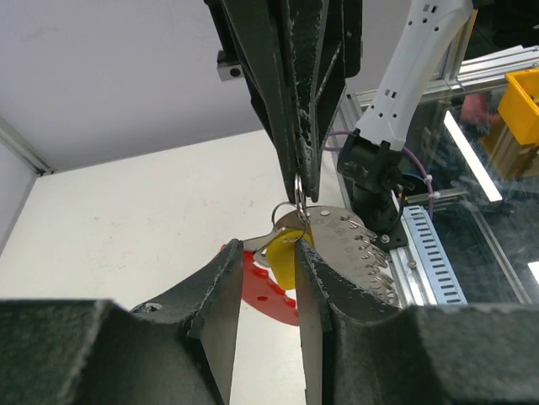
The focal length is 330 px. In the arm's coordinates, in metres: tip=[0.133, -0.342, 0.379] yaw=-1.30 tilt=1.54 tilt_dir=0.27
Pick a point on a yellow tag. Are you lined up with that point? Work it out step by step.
Yellow tag: pixel (280, 252)
Spot straight below the gripper: (273, 253)
Gap right in the image ≈ 0.002 m
Gap up in the image ≈ 0.001 m
Image right, in the arm's axes = (cos(yaw), sin(yaw)) = (cos(-1.30), sin(-1.30)) = (0.267, -0.964)
Image up, in the arm's axes = (-sin(yaw), cos(yaw)) = (0.964, 0.267)
Move = gap right × image right + gap up × image up = 0.002 × (0.267, -0.964) + 0.001 × (0.964, 0.267) = (0.001, -0.002) m
Goal = tip + move = (0.133, -0.342) + (0.001, -0.002) = (0.134, -0.344) m
Distance to move = √(0.001² + (-0.002)²) = 0.002 m
Lined up (within 0.02 m)? 0.002 < 0.02, so yes
